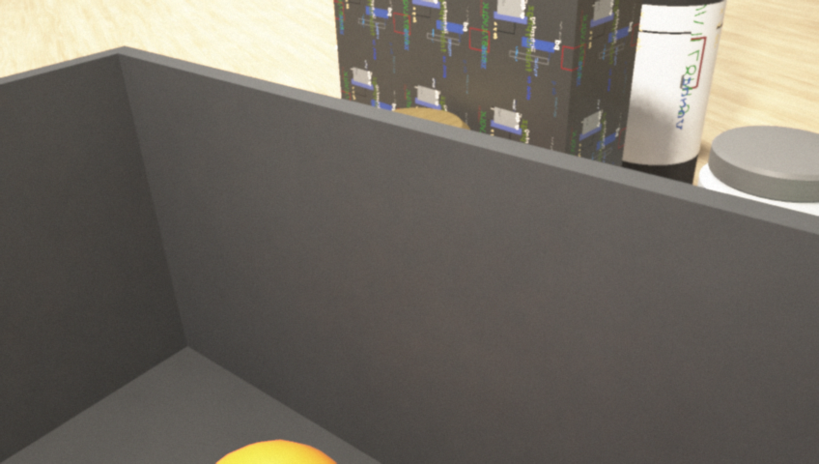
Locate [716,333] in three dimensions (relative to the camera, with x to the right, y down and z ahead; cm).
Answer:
(8.2, 2.7, 18.8)

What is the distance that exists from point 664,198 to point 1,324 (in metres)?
0.281

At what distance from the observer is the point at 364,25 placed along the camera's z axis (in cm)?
37.2

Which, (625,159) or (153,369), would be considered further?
(625,159)

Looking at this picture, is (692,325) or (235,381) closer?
(692,325)

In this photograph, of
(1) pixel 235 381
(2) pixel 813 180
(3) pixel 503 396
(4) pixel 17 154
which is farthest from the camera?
(1) pixel 235 381

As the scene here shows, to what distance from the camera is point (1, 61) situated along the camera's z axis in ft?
3.102

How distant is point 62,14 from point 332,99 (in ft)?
3.720

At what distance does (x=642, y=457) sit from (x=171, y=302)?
0.260m

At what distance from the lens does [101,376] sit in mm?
359

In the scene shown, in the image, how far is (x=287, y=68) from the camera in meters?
0.878

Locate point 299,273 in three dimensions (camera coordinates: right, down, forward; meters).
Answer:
(-0.046, 0.017, 0.298)

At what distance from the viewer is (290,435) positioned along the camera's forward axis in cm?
33.8

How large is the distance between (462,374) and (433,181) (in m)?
0.077

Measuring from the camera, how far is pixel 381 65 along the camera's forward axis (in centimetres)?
37.5

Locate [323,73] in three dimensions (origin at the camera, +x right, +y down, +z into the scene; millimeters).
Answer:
(-105, -191, 852)

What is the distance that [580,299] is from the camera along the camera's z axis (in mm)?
211

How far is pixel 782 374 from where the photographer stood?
0.181 m

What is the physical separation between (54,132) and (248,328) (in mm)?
124

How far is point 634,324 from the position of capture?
7.99 inches

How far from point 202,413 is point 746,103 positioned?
619 millimetres

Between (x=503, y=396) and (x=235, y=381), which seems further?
(x=235, y=381)

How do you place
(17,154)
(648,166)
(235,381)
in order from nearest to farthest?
(17,154), (235,381), (648,166)
